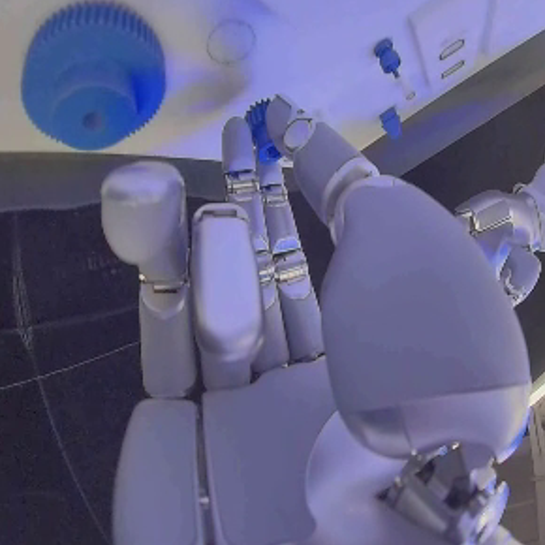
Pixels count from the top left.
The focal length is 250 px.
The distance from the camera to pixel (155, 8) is 2.7in.
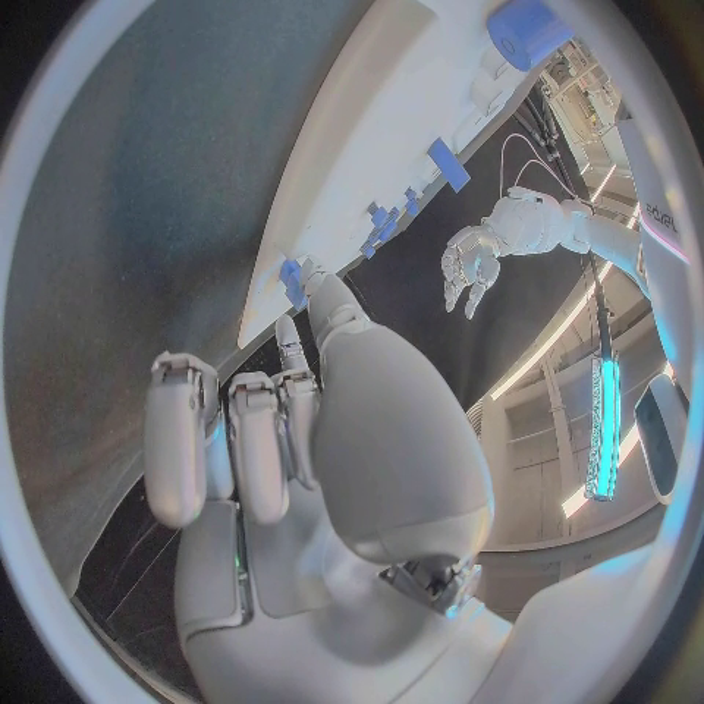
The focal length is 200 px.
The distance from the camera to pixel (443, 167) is 4.6in.
